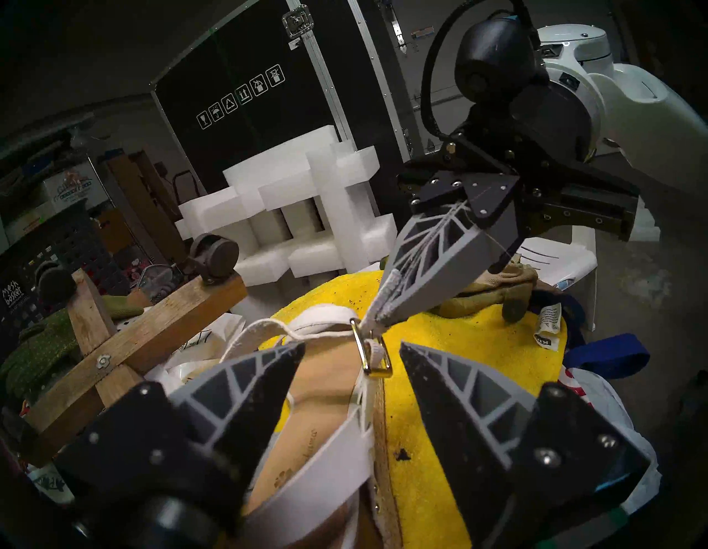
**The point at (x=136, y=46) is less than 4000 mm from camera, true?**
yep

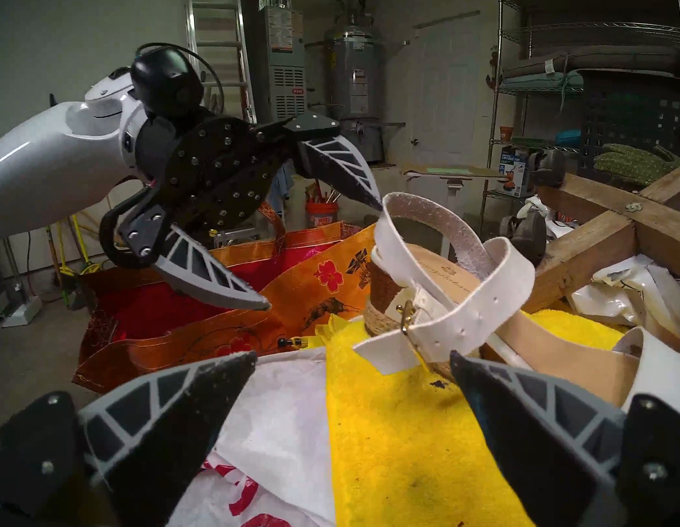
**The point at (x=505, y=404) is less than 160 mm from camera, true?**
yep

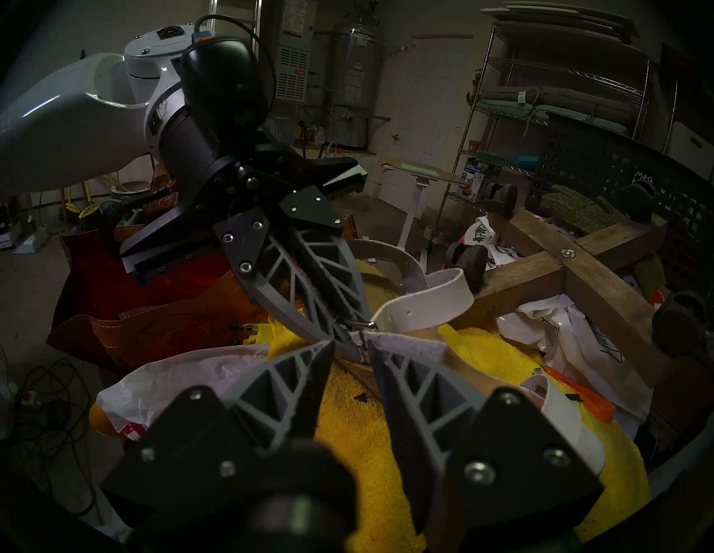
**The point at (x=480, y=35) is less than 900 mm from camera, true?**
nope

